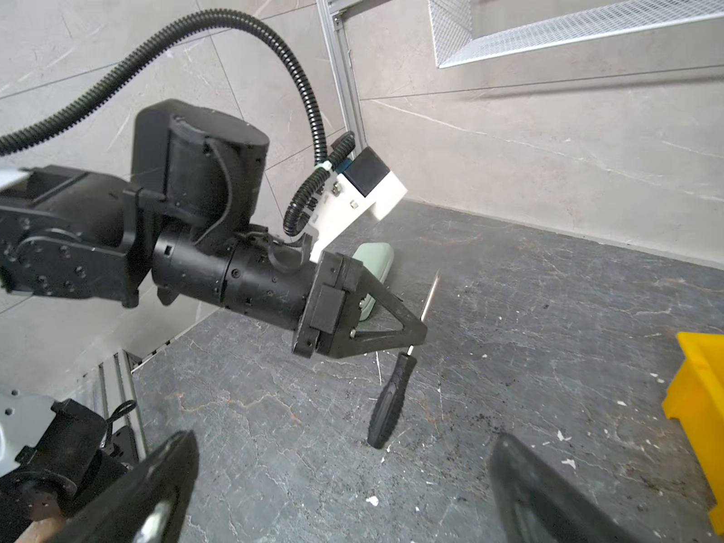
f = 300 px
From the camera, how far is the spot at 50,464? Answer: 11.3 inches.
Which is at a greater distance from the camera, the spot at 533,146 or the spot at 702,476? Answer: The spot at 533,146.
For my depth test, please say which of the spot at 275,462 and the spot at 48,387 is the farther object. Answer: The spot at 48,387.
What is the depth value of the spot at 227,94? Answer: 24.5 inches.
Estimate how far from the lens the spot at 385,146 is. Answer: 31.7 inches.
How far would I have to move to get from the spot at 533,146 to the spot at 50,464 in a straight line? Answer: 30.6 inches.
